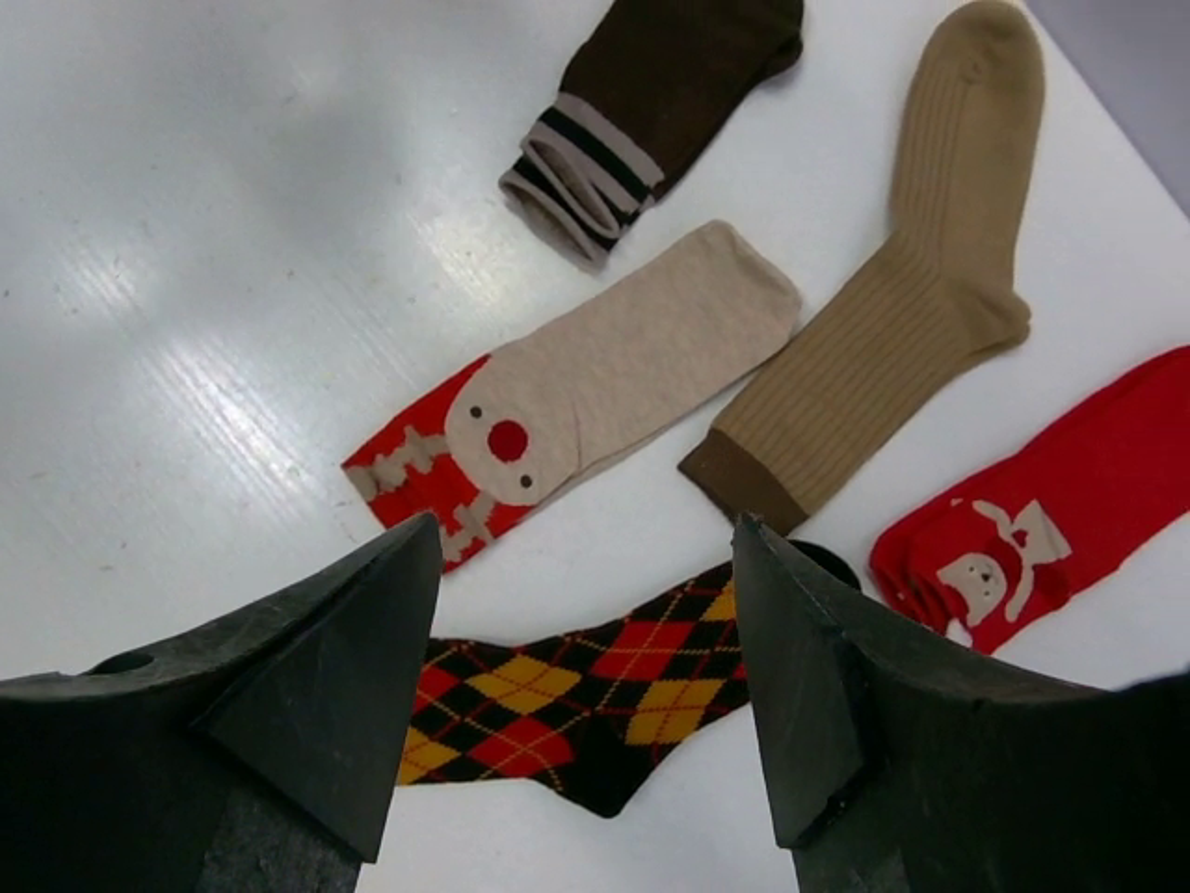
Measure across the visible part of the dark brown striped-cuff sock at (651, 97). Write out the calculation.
True span ≈ 8.2 cm
Edge pixels: (590, 38), (703, 148)
Span in the image = √((703 − 590)² + (148 − 38)²) = 158 px
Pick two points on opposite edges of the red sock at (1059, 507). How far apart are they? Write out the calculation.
True span ≈ 8.4 cm
Edge pixels: (1023, 451), (1104, 576)
Span in the image = √((1104 − 1023)² + (576 − 451)²) = 149 px
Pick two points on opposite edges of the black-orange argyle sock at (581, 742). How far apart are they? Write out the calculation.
True span ≈ 9.5 cm
Edge pixels: (554, 637), (601, 815)
Span in the image = √((601 − 554)² + (815 − 637)²) = 184 px
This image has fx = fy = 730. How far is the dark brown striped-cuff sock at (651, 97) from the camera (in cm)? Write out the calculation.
Distance from the camera = focal length × true span ÷ span in the image = 730 × 8.2 ÷ 158 = 37.9 cm
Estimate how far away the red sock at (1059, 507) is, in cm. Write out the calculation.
Distance from the camera = focal length × true span ÷ span in the image = 730 × 8.4 ÷ 149 = 41.2 cm
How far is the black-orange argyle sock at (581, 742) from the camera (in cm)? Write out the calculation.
Distance from the camera = focal length × true span ÷ span in the image = 730 × 9.5 ÷ 184 = 37.7 cm
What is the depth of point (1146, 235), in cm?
42.3
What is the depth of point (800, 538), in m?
0.407
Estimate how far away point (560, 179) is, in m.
0.386
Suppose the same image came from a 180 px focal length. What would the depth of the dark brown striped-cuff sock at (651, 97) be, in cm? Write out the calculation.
Distance from the camera = focal length × true span ÷ span in the image = 180 × 8.2 ÷ 158 = 9.3 cm
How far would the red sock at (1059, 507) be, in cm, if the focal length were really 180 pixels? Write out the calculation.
Distance from the camera = focal length × true span ÷ span in the image = 180 × 8.4 ÷ 149 = 10.1 cm
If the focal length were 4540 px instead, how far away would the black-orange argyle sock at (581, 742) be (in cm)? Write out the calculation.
Distance from the camera = focal length × true span ÷ span in the image = 4540 × 9.5 ÷ 184 = 234.4 cm
